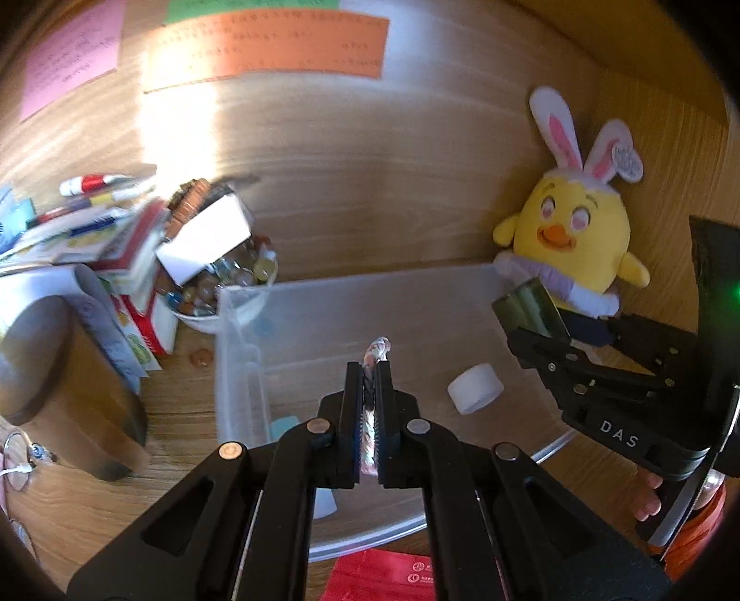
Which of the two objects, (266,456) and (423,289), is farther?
(423,289)

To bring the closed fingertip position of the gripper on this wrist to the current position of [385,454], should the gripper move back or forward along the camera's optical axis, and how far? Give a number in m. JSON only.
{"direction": "back", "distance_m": 0.060}

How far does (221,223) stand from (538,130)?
362 mm

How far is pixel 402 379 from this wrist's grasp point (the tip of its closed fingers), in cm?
10.3

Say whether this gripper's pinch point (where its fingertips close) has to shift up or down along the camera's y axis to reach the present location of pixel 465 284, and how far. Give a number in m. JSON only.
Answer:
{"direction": "up", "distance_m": 0.048}

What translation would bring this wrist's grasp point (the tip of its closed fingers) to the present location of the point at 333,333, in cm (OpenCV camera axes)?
(-2.9, -0.7, 9.5)

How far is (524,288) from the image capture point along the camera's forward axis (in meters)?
0.16

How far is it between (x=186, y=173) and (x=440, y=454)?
273 millimetres

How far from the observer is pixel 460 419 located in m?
0.20

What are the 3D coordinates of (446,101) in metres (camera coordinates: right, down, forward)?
(0.076, -0.196, 0.225)

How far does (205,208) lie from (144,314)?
9.4 cm

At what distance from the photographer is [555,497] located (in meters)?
0.04

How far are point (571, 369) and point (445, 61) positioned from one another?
27.5 centimetres

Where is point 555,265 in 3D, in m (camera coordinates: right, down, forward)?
(0.196, -0.036, 0.253)

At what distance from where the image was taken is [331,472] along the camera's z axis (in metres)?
0.07

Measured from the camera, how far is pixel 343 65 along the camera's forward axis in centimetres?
17.9

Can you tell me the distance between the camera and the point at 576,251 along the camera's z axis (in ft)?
0.78

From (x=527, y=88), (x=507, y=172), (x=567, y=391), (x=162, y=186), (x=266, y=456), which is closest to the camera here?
(x=266, y=456)

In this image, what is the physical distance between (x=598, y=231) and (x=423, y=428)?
0.938ft

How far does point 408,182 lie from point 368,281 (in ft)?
0.46

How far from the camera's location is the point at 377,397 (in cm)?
9.6

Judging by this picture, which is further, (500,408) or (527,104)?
(527,104)

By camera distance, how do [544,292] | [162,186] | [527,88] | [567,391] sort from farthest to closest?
[527,88] > [162,186] > [544,292] > [567,391]

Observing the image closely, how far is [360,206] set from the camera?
0.28 m

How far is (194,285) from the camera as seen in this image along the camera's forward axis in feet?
0.63

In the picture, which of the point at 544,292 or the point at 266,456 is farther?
the point at 544,292

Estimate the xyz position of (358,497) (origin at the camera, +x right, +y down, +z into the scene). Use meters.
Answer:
(-0.007, 0.129, 0.152)
